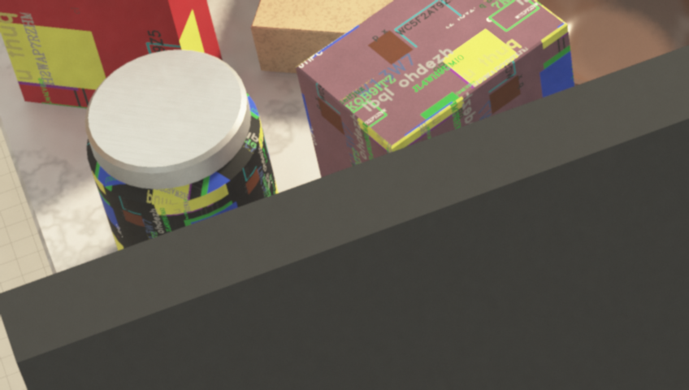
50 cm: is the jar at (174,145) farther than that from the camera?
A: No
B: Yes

B: Yes

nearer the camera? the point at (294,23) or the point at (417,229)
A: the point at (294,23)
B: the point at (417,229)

B: the point at (417,229)

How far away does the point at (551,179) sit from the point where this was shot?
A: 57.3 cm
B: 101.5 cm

A: 57.3 cm

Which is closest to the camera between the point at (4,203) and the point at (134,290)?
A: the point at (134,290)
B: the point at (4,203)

A: the point at (134,290)

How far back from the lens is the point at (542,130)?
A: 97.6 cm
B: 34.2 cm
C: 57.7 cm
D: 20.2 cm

C: 57.7 cm

